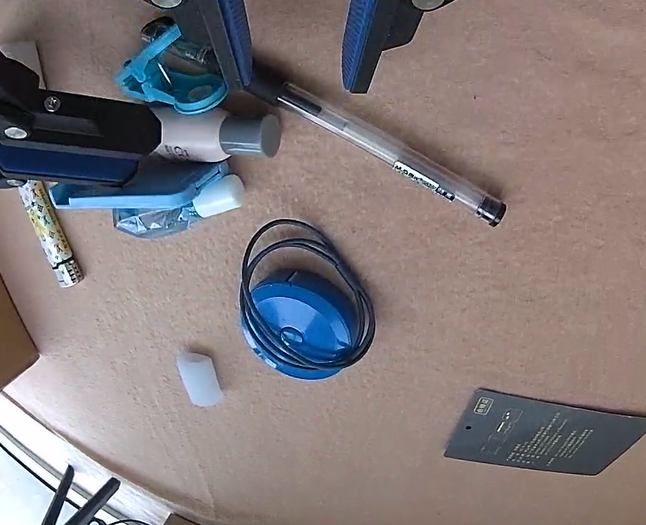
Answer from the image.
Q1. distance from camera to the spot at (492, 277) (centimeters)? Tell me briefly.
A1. That's 14.5cm.

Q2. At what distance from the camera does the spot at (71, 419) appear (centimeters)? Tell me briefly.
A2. Approximately 36.3cm.

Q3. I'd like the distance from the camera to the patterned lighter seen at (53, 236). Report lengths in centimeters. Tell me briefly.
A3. The patterned lighter seen at (53, 236) sits about 21.2cm away.

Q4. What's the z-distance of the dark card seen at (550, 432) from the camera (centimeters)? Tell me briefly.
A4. Depth: 16.9cm.

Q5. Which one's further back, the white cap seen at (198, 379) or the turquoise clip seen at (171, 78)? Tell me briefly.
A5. The white cap.

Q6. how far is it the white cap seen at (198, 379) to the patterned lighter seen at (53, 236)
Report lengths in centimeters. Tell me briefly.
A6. ~11.8cm

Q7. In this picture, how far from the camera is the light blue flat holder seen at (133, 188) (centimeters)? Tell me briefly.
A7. 13.7cm, roughly.

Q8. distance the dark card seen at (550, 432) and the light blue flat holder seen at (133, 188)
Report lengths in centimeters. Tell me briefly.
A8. Around 20.8cm, point to point.

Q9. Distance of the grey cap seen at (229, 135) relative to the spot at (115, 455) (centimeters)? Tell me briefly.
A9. They're about 37.0cm apart.

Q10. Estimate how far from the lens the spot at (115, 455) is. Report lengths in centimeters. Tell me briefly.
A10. Depth: 35.5cm.

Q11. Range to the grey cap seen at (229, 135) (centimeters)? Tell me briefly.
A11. Approximately 13.3cm.

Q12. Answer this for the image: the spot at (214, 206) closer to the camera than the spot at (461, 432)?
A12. Yes.

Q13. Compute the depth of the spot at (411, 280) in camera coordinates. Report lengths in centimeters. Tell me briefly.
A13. Roughly 15.6cm.

